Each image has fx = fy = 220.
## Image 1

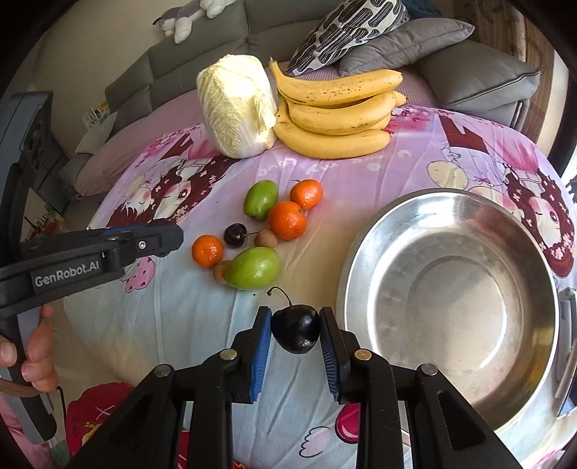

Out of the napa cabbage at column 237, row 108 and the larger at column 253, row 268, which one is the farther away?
The napa cabbage.
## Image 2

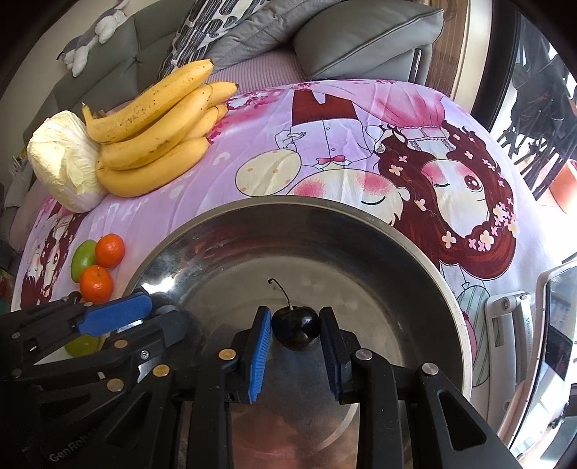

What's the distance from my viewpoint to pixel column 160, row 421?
Approximately 1.6 inches.
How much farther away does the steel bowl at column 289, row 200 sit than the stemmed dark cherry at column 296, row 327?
Approximately 1.1 inches.
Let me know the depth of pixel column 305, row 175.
Approximately 7.0 inches.
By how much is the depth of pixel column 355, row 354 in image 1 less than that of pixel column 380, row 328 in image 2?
1.8 inches.
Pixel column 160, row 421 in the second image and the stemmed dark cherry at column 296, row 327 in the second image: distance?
Approximately 3.1 inches.
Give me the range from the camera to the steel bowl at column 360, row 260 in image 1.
Approximately 6.9 inches.
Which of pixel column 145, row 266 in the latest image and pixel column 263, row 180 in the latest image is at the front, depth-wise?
Pixel column 145, row 266 in the latest image.
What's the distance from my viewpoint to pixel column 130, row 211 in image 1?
Approximately 13.8 inches.
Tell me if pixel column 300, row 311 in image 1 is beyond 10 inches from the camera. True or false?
False.
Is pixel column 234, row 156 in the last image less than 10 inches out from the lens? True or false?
True.
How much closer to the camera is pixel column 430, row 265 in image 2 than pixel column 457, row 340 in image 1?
1.4 inches.
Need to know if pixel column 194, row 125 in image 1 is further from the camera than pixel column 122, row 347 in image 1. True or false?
True.
